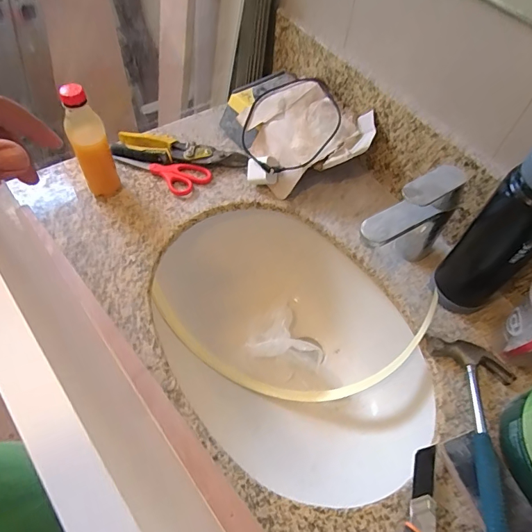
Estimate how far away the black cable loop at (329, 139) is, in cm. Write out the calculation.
Edge pixels: (243, 125), (340, 125)
Real span ≈ 16.1 cm
Apparent span = 340 - 243 = 97 px
Focal length ≈ 410 px
Distance = focal length · real span / apparent span = 410 · 16.1 / 97 = 68.1 cm
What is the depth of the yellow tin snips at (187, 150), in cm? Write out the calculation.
Edge pixels: (111, 144), (248, 159)
Real span ≈ 23.8 cm
Apparent span = √((248 - 111)² + (159 - 144)²) = 138 px
Distance = focal length · real span / apparent span = 410 · 23.8 / 138 = 70.7 cm
